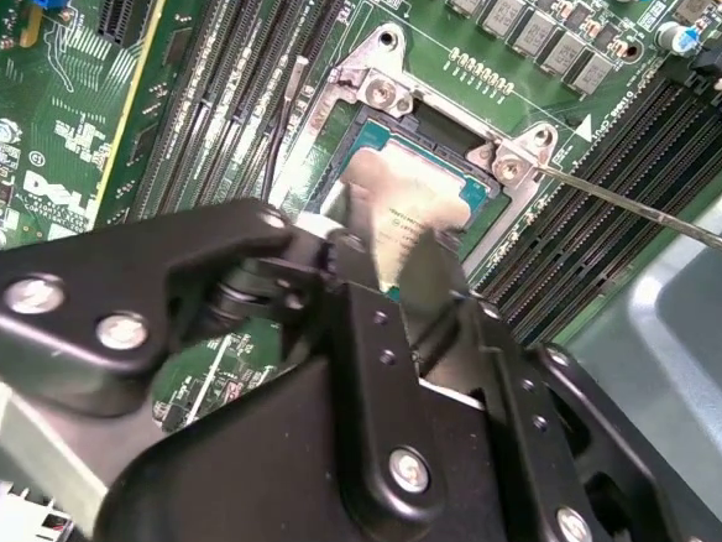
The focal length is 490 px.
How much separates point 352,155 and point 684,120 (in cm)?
9.9

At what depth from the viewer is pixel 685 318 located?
0.158 metres

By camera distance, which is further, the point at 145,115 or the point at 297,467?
the point at 145,115

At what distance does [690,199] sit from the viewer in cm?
15.7

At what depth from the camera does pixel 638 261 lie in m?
0.173

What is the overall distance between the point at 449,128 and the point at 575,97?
0.038 metres

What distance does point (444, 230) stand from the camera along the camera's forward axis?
0.160 meters

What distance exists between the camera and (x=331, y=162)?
15.5 cm

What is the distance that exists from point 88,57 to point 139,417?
12.4cm

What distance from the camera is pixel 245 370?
20.7 centimetres

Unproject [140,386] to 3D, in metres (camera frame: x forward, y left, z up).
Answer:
(0.063, 0.029, -0.015)

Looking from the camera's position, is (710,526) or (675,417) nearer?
(710,526)

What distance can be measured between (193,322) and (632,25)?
13.9 centimetres

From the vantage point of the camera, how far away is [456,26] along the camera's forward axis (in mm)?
135

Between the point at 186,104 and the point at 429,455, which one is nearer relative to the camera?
the point at 429,455

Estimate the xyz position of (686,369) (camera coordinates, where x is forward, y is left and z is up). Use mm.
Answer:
(149, -99, -30)

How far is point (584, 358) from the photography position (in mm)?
185
